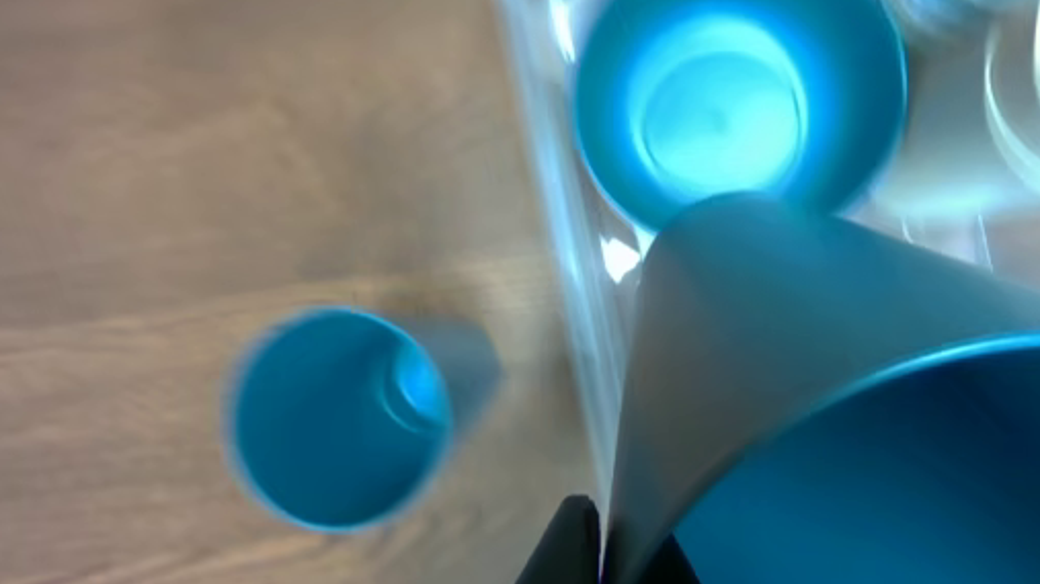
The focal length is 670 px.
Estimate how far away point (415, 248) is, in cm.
43.6
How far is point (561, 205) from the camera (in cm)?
43.4
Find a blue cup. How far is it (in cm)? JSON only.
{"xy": [739, 93], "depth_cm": 40.0}
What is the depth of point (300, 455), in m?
0.307
